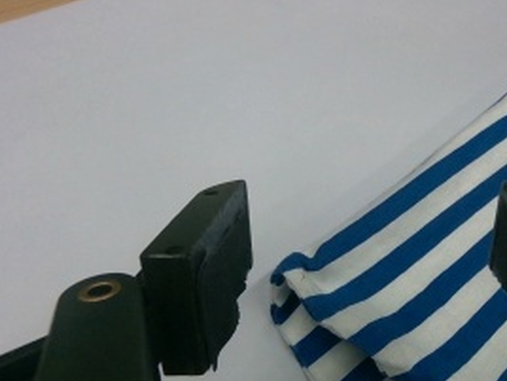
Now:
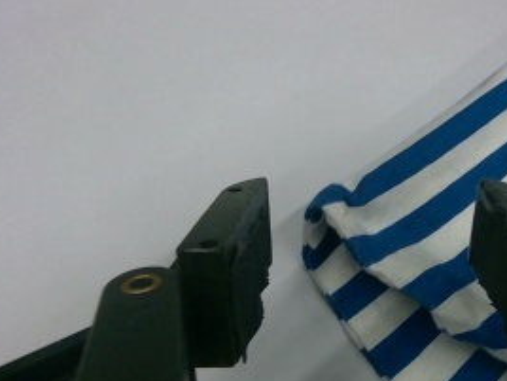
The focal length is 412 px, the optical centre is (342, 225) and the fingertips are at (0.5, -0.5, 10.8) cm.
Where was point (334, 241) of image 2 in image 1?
[295, 301]
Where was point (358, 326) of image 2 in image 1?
[316, 372]
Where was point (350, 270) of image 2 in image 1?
[310, 324]
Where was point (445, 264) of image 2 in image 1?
[387, 317]
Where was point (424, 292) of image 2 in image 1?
[366, 342]
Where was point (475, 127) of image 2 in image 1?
[416, 200]
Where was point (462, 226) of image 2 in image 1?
[405, 284]
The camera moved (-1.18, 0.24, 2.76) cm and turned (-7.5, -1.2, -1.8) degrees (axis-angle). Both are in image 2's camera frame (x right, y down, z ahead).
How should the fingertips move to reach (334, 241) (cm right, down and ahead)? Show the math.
Match in image 1: (295, 301)
Lens distortion: small
Corrected for the turn = (295, 301) rotated by (7.5, 1.2, 1.8) degrees = (303, 245)
Parallax in x = 303 − 334 = -31 px
Pixels from centre = 303 − 342 = -39 px
Depth = (focal length × move right − pixels from centre × move ahead) / parallax = (412 × (-1.18) − (-39) × 2.76) / (-31) = (-486.16 − (-107.64)) / (-31) = -378.52 / (-31) = 12.2 cm
Right of the camera = (x − centre x) × depth / focal length = (334 − 342) × 12.2 / 412 = -0.2 cm
Down from the camera = (y − centre y) × depth / focal length = (241 − 225) × 12.2 / 412 = 0.5 cm
From the fingertips = (right, down, depth) − fingertips = (-0.2, 0.5, 12.2) − (0.5, -0.5, 10.8) = (-0.7, 1.0, 1.4) cm
Is that point where the fingertips would close? maybe
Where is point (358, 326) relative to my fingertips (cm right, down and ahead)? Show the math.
Match in image 1: (316, 372)
Lens distortion: small
Corrected for the turn = (316, 372) rotated by (7.5, 1.2, 1.8) degrees = (322, 313)
Parallax in x = 322 − 358 = -36 px
Pixels from centre = 322 − 342 = -20 px
Depth = (focal length × move right − pixels from centre × move ahead) / parallax = (412 × (-1.18) − (-20) × 2.76) / (-36) = (-486.16 − (-55.2)) / (-36) = -430.96 / (-36) = 12.0 cm
Right of the camera = (x − centre x) × depth / focal length = (358 − 342) × 12.0 / 412 = 0.5 cm
Down from the camera = (y − centre y) × depth / focal length = (326 − 225) × 12.0 / 412 = 2.9 cm
From the fingertips = (right, down, depth) − fingertips = (0.5, 2.9, 12.0) − (0.5, -0.5, 10.8) = (0.0, 3.4, 1.2) cm
Is that point where the fingertips would close? no
